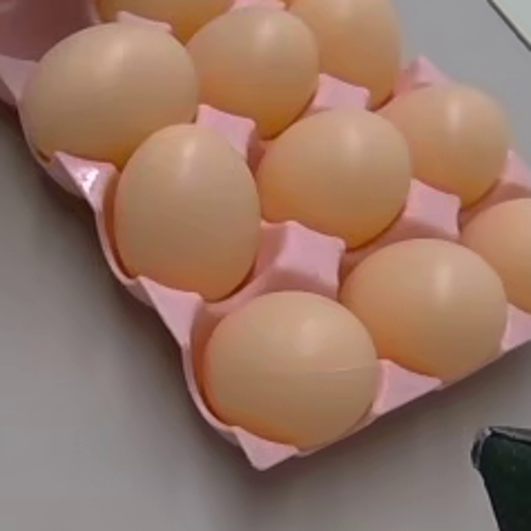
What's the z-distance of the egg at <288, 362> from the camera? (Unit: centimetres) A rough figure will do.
It's about 20 cm away.
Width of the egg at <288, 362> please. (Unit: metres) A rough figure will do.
That'd be about 0.04 m.
